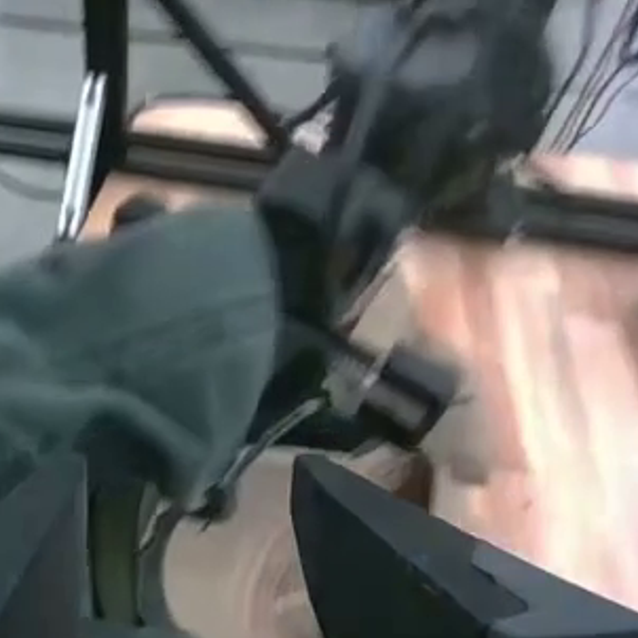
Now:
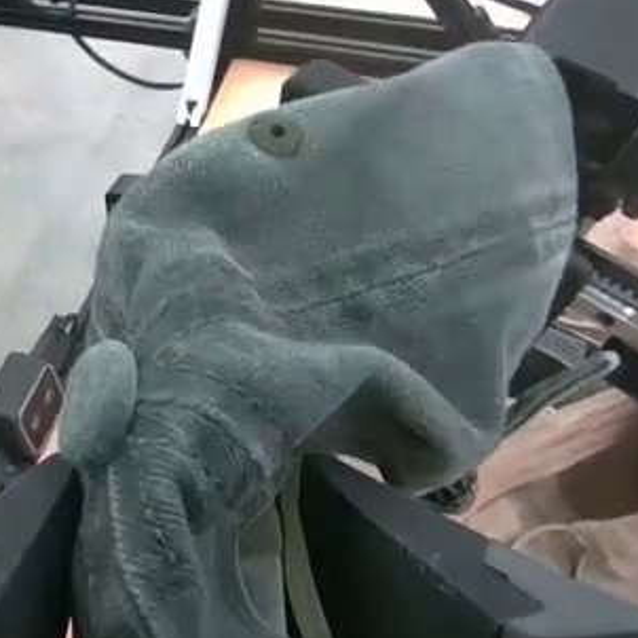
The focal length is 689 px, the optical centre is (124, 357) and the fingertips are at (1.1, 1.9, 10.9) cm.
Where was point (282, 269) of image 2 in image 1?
[63, 346]
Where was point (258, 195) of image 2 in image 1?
[43, 301]
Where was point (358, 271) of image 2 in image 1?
[114, 347]
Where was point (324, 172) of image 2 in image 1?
[87, 286]
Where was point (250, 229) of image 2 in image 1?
[40, 322]
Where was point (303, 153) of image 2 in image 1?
[71, 275]
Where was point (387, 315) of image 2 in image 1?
[135, 375]
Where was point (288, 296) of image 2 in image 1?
[69, 364]
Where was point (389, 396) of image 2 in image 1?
[133, 424]
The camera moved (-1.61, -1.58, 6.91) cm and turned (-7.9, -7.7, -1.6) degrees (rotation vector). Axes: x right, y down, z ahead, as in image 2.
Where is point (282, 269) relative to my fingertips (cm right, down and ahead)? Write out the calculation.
Same point in image 1: (63, 346)
Lens distortion: small
Corrected for the turn = (63, 346) rotated by (7.9, 7.7, 1.6) degrees = (157, 250)
Shift in x = 157 - 282 = -125 px
Pixels from centre = 157 - 124 = 33 px
Depth = (focal length * move right - pixels from centre * move ahead) / shift = (689 * (-1.61) - 33 * 6.91) / (-125) = (-1109.29 - 228.03) / (-125) = -1337.32 / (-125) = 10.7 cm
Right of the camera = (x - centre x) * depth / focal length = (282 - 124) * 10.7 / 689 = 2.5 cm
Down from the camera = (y - centre y) * depth / focal length = (269 - 357) * 10.7 / 689 = -1.4 cm
Offset = (right, down, depth) - fingertips = (2.5, -1.4, 10.7) - (1.1, 1.9, 10.9) = (1.4, -3.3, -0.2) cm
Between the fingers? no
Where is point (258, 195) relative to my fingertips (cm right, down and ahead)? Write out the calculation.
Same point in image 1: (43, 301)
Lens distortion: small
Corrected for the turn = (43, 301) rotated by (7.9, 7.7, 1.6) degrees = (138, 203)
Shift in x = 138 - 258 = -120 px
Pixels from centre = 138 - 124 = 14 px
Depth = (focal length * move right - pixels from centre * move ahead) / shift = (689 * (-1.61) - 14 * 6.91) / (-120) = (-1109.29 - 96.74) / (-120) = -1206.03 / (-120) = 10.1 cm
Right of the camera = (x - centre x) * depth / focal length = (258 - 124) * 10.1 / 689 = 2.0 cm
Down from the camera = (y - centre y) * depth / focal length = (195 - 357) * 10.1 / 689 = -2.4 cm
Offset = (right, down, depth) - fingertips = (2.0, -2.4, 10.1) - (1.1, 1.9, 10.9) = (0.9, -4.3, -0.8) cm
Between the fingers? no
